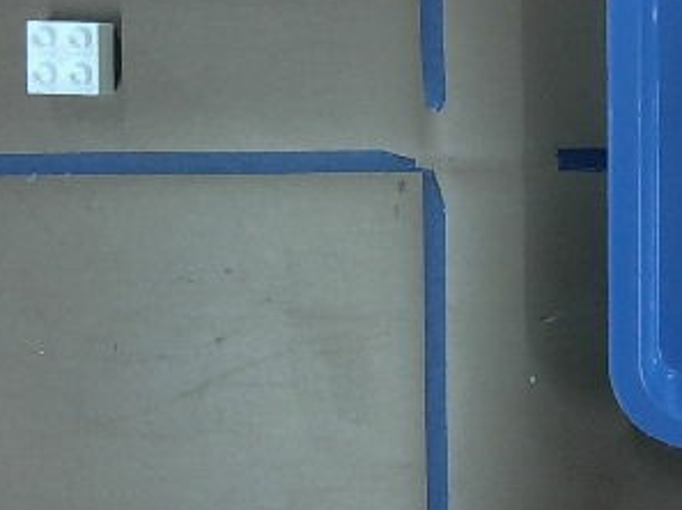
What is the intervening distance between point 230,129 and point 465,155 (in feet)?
0.354

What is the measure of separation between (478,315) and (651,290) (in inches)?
3.14

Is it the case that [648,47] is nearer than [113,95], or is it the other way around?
[648,47]

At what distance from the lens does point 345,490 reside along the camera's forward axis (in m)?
0.520

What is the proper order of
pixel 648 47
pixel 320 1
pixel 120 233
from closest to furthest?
pixel 648 47
pixel 320 1
pixel 120 233

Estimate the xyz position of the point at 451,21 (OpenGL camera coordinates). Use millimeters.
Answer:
(49, 104, -466)

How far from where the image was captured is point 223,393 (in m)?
0.520

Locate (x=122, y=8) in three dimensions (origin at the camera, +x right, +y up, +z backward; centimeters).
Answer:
(-9.9, 11.2, -49.0)

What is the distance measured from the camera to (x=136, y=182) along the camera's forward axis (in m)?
0.506

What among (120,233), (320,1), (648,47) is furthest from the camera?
(120,233)

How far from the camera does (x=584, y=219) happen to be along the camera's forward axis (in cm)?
47.4

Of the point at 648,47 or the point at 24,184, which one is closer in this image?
the point at 648,47

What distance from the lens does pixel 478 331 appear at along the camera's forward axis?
1.620ft

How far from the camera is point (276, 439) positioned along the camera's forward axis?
0.521 meters

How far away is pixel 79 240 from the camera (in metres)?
0.516

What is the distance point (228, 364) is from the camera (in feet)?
1.695

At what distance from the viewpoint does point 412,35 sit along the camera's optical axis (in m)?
0.470

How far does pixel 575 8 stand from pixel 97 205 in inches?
9.37

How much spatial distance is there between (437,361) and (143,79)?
7.39 inches

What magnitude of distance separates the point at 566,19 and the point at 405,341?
165 mm

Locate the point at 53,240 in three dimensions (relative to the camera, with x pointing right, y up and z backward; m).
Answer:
(-0.133, 0.008, -0.518)

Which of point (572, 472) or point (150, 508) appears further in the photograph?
point (150, 508)

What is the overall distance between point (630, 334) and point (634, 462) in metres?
0.078
